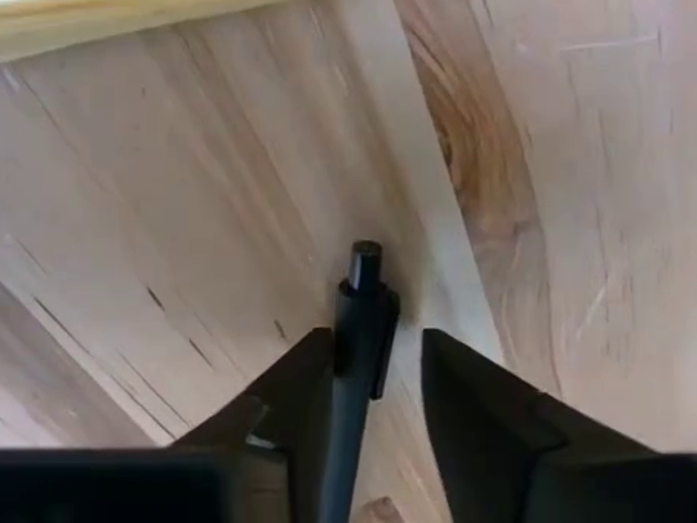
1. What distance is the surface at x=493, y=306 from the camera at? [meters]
The camera is 0.116 meters from the surface at x=493, y=306.
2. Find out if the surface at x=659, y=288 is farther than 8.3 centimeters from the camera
yes
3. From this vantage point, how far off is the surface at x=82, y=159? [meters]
It's about 0.086 meters away.
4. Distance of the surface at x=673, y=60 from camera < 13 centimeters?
yes
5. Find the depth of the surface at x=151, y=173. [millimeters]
Depth: 89 millimeters.
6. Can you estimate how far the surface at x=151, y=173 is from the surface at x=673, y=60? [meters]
I get 0.099 meters.
